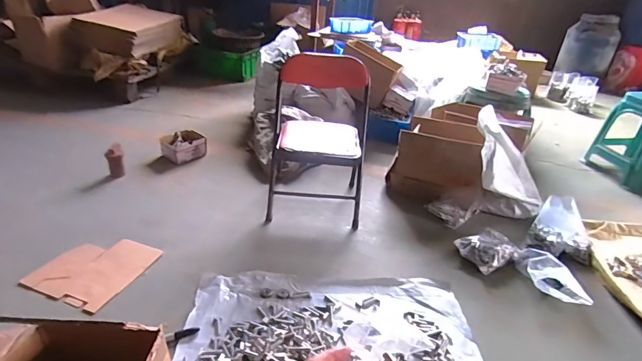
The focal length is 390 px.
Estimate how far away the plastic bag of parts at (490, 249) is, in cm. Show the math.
Opposite edges: (453, 241), (519, 250)
True size ~ 21.1 cm
Size in pixels = sqrt((519 - 453)**2 + (250 - 241)**2) = 67 px
Depth = focal length * true size / size in pixels = 390 * 21.1 / 67 = 122.8 cm
